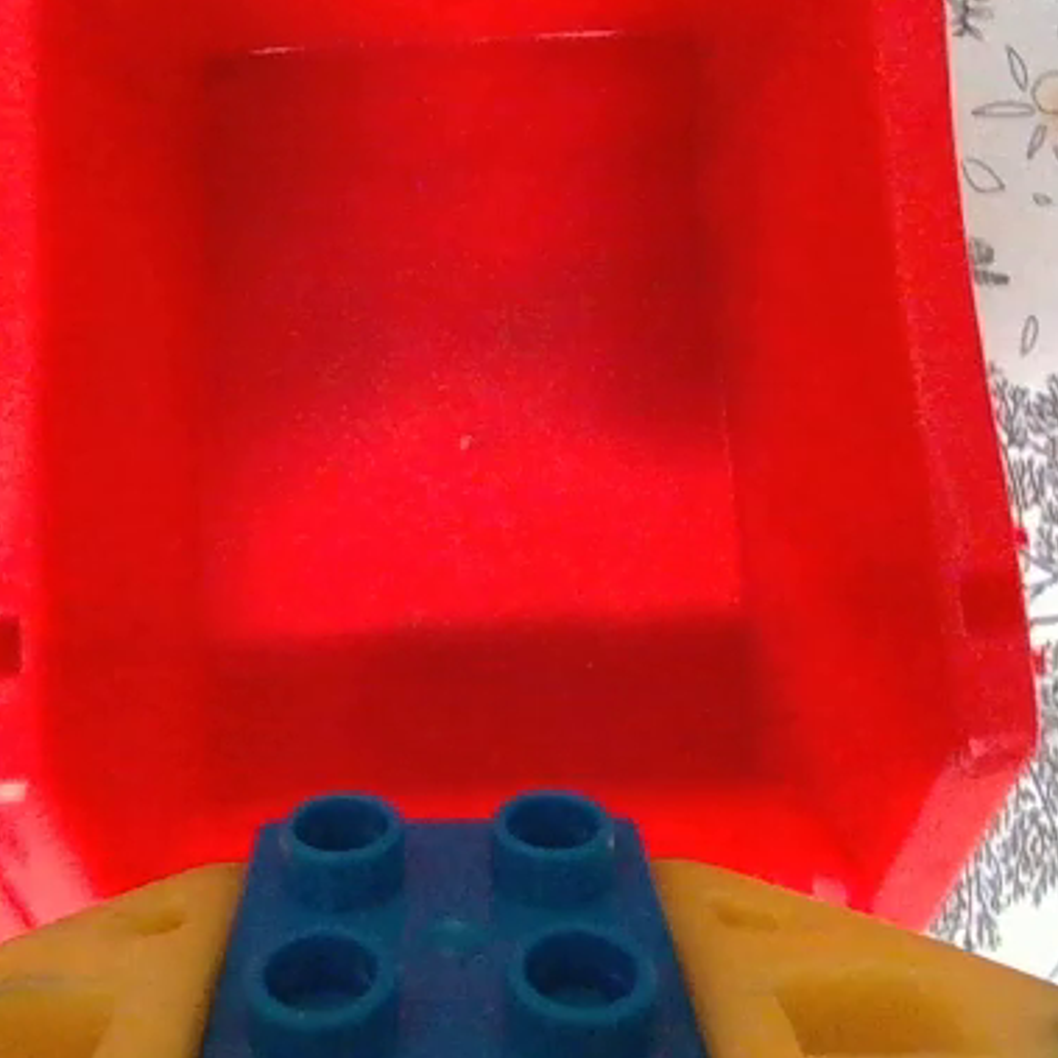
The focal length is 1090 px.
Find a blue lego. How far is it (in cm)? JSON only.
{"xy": [456, 995], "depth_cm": 7.2}
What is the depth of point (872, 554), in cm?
14.1
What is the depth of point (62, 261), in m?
0.14
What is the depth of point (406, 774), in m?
0.20
